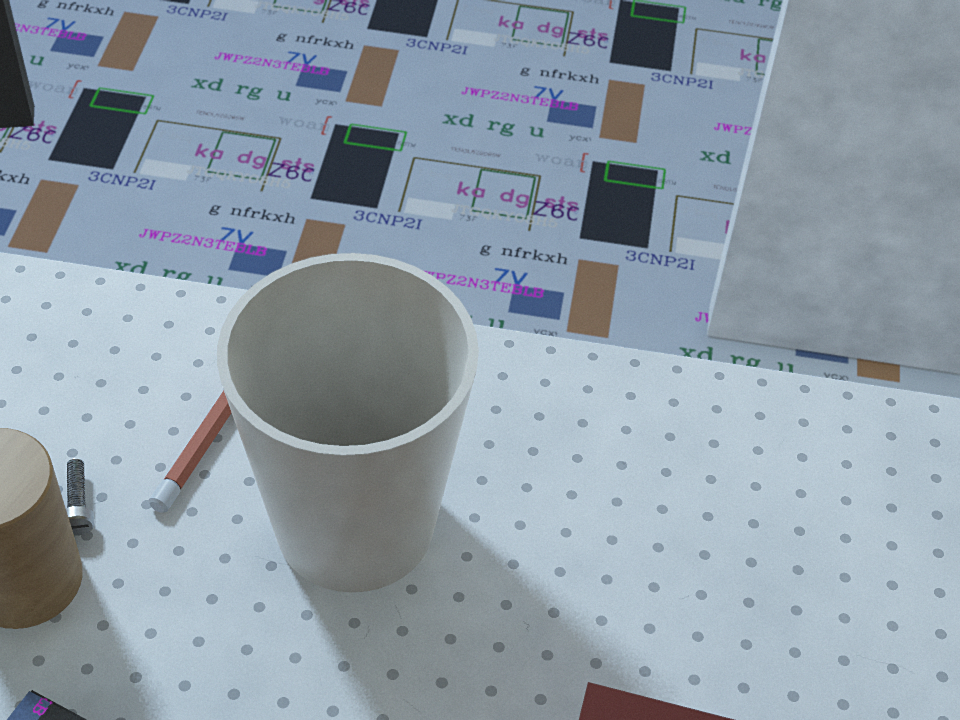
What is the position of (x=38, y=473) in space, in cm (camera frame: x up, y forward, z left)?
(-3.4, 45.6, 13.1)

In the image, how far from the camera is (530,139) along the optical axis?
6.579ft

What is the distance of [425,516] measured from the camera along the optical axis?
479 millimetres

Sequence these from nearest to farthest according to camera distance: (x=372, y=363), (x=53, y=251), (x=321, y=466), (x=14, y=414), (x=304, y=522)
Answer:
(x=321, y=466) → (x=304, y=522) → (x=372, y=363) → (x=14, y=414) → (x=53, y=251)

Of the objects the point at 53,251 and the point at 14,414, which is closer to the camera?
the point at 14,414

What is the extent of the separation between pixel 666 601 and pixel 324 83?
163.9 cm

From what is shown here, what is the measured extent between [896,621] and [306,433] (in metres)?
0.203

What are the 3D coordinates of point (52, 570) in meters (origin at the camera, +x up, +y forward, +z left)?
(-0.065, 0.474, 0.132)

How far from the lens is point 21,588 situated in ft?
1.542

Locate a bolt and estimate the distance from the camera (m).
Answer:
(77, 499), 0.510 m

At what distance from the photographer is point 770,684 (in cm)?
48.6

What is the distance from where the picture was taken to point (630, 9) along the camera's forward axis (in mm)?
2185

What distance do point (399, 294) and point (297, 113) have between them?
1588 millimetres

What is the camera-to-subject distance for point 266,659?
485 millimetres

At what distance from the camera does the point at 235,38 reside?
210.8 centimetres

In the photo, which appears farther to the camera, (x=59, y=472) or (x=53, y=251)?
(x=53, y=251)

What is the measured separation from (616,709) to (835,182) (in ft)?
4.071

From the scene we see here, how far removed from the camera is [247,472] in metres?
0.529
